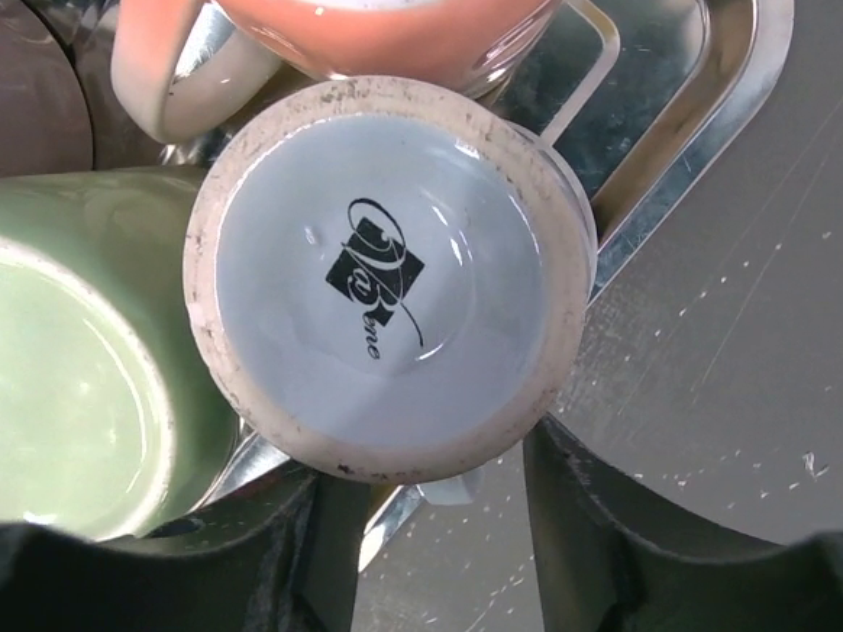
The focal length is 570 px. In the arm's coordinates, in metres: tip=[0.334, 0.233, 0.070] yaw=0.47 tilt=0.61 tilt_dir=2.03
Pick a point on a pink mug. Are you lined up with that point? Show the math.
Pink mug: pixel (458, 39)
Going straight down, the gripper lands at: (450, 358)
Error right in the picture ≈ 0.002 m
Error up in the picture ≈ 0.083 m
Picture right, in the arm's axes = (cos(yaw), sin(yaw)) = (cos(0.47), sin(0.47)) = (0.892, 0.453)
Picture up, in the arm's axes = (-sin(yaw), cos(yaw)) = (-0.453, 0.892)
Move = error right × picture right + error up × picture up = 0.002 × (0.892, 0.453) + 0.083 × (-0.453, 0.892) = (-0.036, 0.075) m
Goal = tip + move = (0.334, 0.233) + (-0.036, 0.075) = (0.298, 0.308) m
Distance to move = √((-0.036)² + 0.075²) = 0.083 m
Lined up (within 0.02 m)? 0.083 ≥ 0.02, so no
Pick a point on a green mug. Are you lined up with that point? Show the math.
Green mug: pixel (120, 429)
Going straight down, the gripper lands at: (450, 358)
Error right in the picture ≈ -0.064 m
Error up in the picture ≈ 0.012 m (measured parallel to the ground, though from here the point appears below the landing spot)
Picture right, in the arm's axes = (cos(yaw), sin(yaw)) = (cos(0.47), sin(0.47)) = (0.892, 0.453)
Picture up, in the arm's axes = (-sin(yaw), cos(yaw)) = (-0.453, 0.892)
Move = error right × picture right + error up × picture up = -0.064 × (0.892, 0.453) + 0.012 × (-0.453, 0.892) = (-0.063, -0.018) m
Goal = tip + move = (0.334, 0.233) + (-0.063, -0.018) = (0.271, 0.215) m
Distance to move = √((-0.063)² + (-0.018)²) = 0.066 m
Lined up (within 0.02 m)? 0.066 ≥ 0.02, so no
